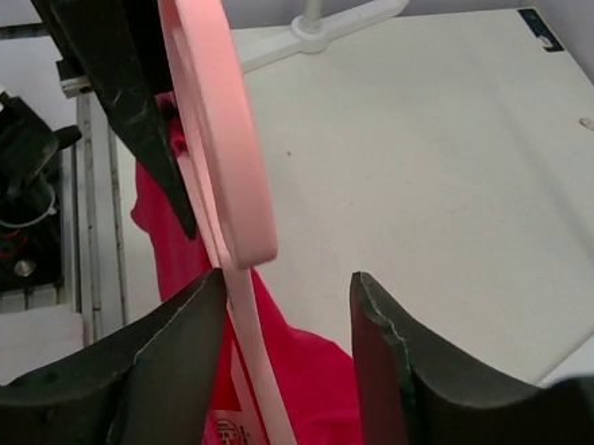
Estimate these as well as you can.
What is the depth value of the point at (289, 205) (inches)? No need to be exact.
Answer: 25
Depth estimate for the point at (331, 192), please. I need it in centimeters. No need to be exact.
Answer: 64
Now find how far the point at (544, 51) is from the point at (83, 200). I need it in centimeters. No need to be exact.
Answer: 72
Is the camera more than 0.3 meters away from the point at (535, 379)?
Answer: yes
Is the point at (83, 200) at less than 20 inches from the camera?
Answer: no
